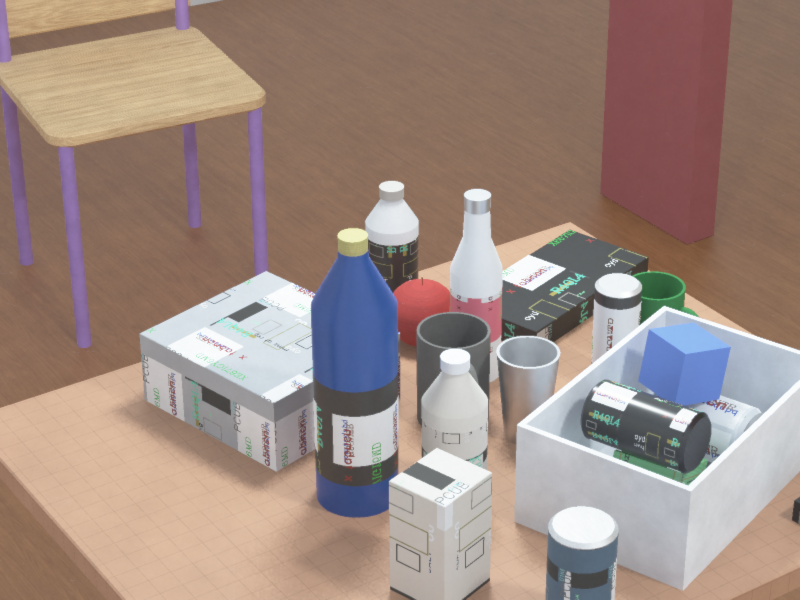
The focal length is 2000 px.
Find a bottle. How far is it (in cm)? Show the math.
Position in the image: (355, 383)
Endpoints: (313, 373), (397, 372)
Apparent size = sqrt((397 - 313)^2 + (373 - 372)^2) = 84 px
Actual size: about 8.5 cm
Depth = focal length * actual size / apparent size = 2000 * 8.5 / 84 = 202.4 cm
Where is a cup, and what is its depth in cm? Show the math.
Position in the image: (525, 378)
Endpoints: (500, 391), (554, 386)
Apparent size = sqrt((554 - 500)^2 + (391 - 386)^2) = 54 px
Actual size: about 6.0 cm
Depth = focal length * actual size / apparent size = 2000 * 6.0 / 54 = 222.2 cm
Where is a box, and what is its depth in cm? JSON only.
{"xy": [560, 284], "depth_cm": 247.1}
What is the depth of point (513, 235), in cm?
433.0
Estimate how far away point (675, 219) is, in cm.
429.1
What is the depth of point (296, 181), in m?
4.566
